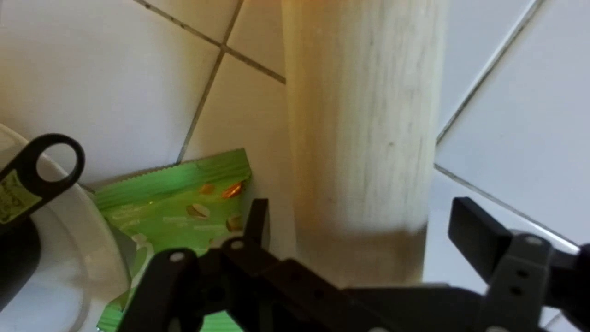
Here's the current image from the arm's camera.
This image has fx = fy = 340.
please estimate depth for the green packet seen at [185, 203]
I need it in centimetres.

Roughly 17.6 centimetres.

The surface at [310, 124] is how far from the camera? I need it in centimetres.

Roughly 12.2 centimetres.

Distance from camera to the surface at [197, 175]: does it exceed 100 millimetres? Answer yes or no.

Yes.

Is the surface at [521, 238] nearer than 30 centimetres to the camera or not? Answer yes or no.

Yes.

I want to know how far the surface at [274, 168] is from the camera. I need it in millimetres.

Roughly 178 millimetres.

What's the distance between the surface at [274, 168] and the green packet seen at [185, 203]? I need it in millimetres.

Roughly 50 millimetres.

